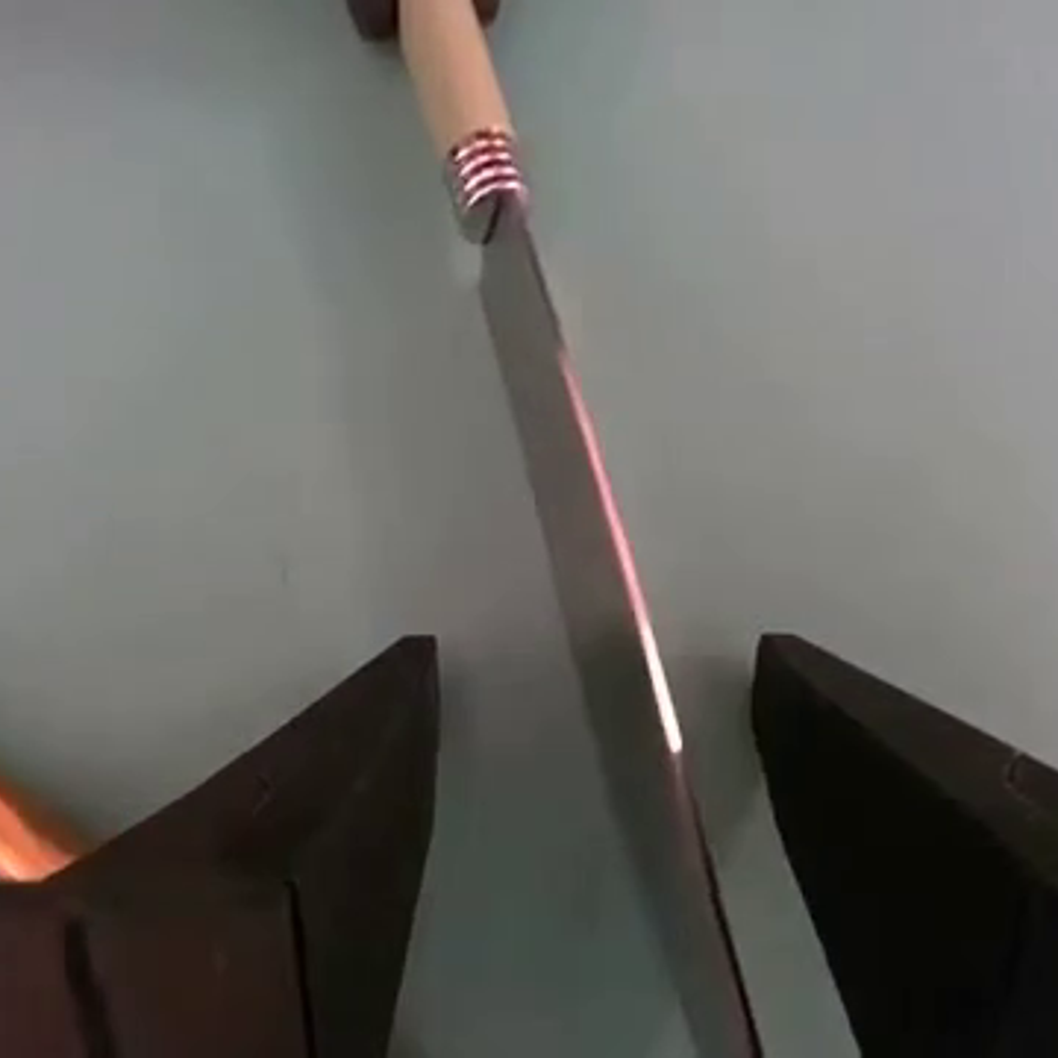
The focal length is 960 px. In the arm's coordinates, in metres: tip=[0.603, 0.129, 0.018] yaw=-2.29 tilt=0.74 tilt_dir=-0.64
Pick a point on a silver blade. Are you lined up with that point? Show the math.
Silver blade: at (595, 559)
Going straight down, the gripper lands at: (621, 683)
Offset right in the image: about -0.002 m
Offset up in the image: about 0.013 m
Image right, in the arm's axes = (cos(yaw), sin(yaw)) = (cos(-2.29), sin(-2.29)) = (-0.659, -0.752)
Image up, in the arm's axes = (-sin(yaw), cos(yaw)) = (0.752, -0.659)
Move = offset right * image right + offset up * image up = -0.002 * (-0.659, -0.752) + 0.013 * (0.752, -0.659) = (0.011, -0.007) m
New position = tip + move = (0.603, 0.129) + (0.011, -0.007) = (0.614, 0.122) m
Distance to move = sqrt(0.011^2 + (-0.007)^2) = 0.013 m
Lined up (within 0.02 m)? 0.013 < 0.02, so yes
